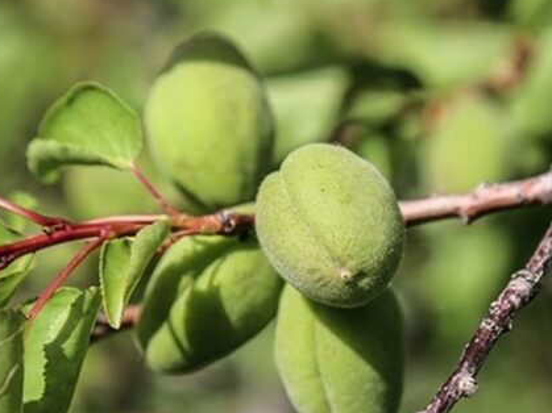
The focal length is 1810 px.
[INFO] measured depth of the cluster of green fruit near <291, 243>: 0.341 m.
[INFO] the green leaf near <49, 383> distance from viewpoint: 0.331 m.
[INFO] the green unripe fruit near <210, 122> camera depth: 0.387 m.
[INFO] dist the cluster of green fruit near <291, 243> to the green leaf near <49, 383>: 0.052 m.
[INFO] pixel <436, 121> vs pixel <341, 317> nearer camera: Pixel <341, 317>.
